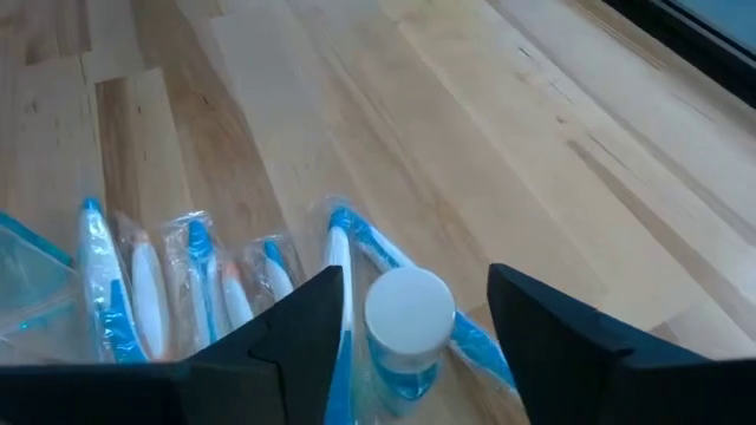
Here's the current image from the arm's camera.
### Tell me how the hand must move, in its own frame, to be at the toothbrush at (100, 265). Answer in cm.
13.6 to the left, then 2.5 down, then 5.2 forward

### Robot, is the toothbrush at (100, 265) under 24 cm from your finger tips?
Yes

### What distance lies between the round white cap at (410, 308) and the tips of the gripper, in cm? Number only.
2.1

